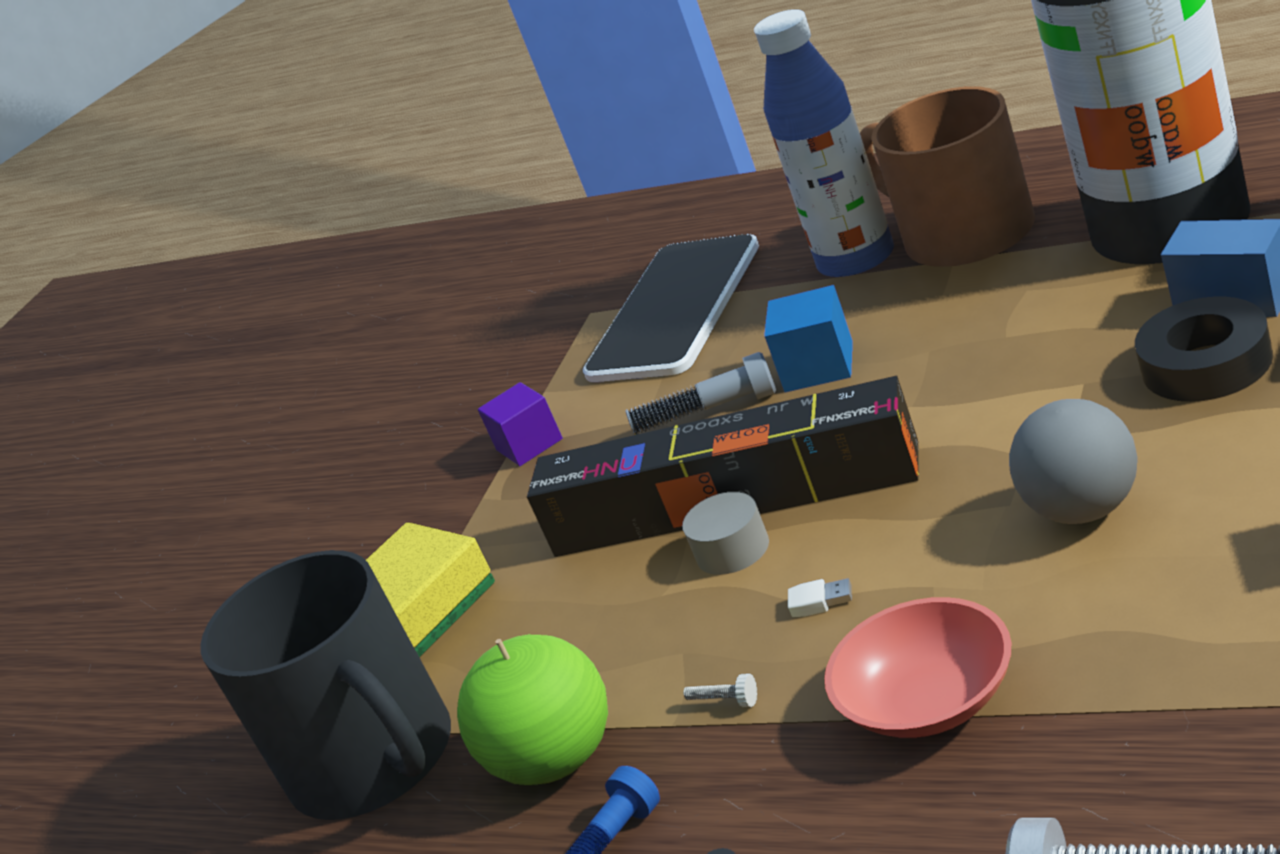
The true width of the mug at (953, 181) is 3 inches.
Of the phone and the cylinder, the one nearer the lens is the cylinder.
